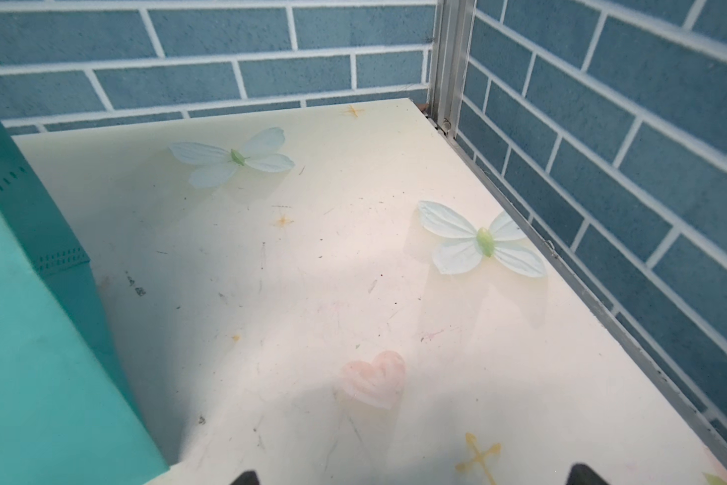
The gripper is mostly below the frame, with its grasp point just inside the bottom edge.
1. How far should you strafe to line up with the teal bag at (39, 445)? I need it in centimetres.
Left 12.1 cm
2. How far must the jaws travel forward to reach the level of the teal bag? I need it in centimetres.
1.3 cm
